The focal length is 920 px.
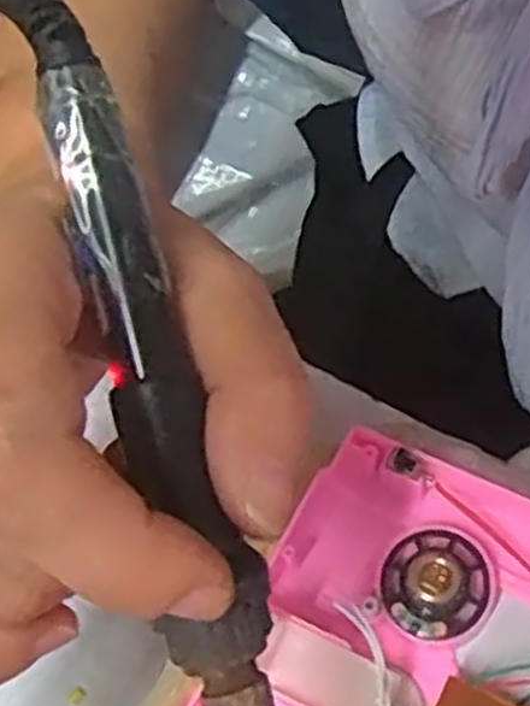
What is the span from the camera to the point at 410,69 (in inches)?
10.58

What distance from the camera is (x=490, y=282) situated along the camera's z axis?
0.357 meters

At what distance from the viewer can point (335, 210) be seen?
1.456ft

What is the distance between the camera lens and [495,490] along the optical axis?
245 millimetres

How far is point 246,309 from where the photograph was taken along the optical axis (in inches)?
7.15

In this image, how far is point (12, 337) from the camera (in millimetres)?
150
